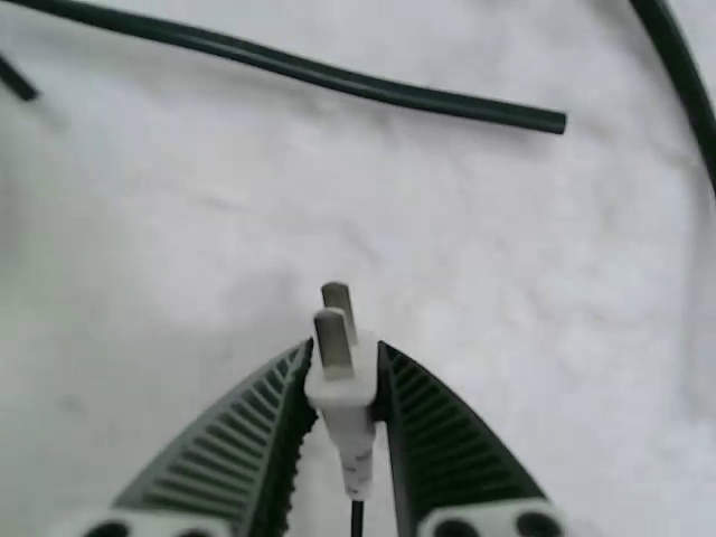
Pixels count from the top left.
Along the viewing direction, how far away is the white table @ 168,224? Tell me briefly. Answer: About 135 millimeters from the camera.
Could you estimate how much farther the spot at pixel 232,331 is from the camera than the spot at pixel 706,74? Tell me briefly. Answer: About 32 millimeters further away.
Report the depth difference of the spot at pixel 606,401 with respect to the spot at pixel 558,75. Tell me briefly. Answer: Estimated 37 millimeters.
